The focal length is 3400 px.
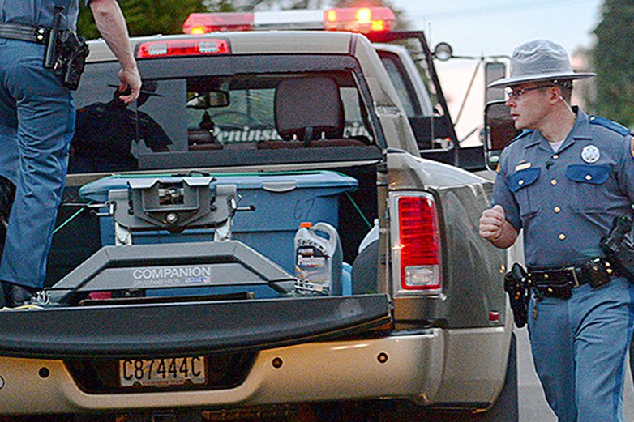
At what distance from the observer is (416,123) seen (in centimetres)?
1951

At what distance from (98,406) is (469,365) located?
119 centimetres

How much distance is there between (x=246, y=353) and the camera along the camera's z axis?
33.5ft

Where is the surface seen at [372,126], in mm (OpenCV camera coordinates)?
(228, -347, 13975)

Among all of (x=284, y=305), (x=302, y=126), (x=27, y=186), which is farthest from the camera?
(x=302, y=126)

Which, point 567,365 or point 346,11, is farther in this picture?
point 346,11

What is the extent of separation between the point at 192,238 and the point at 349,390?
140 cm

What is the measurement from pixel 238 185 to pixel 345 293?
54 centimetres

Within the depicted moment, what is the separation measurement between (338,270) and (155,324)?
1.42 m

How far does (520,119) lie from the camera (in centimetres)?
1177

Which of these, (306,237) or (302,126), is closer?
(306,237)

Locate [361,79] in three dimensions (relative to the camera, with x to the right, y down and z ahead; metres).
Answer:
(0.18, -0.54, 13.89)

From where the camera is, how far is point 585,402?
1117 centimetres

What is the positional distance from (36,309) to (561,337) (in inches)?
84.0

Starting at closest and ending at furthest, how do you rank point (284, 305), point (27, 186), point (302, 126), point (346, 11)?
point (284, 305) < point (27, 186) < point (302, 126) < point (346, 11)

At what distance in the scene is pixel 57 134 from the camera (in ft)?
40.0

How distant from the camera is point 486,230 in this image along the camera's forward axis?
11.0 m

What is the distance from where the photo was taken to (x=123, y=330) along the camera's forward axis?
395 inches

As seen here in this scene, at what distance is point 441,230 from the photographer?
407 inches

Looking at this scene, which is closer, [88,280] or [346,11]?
[88,280]

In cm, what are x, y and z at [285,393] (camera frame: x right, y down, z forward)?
(-9, 54, 1015)

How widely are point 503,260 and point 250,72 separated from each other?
2.52 metres

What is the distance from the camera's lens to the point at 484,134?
15.1 meters
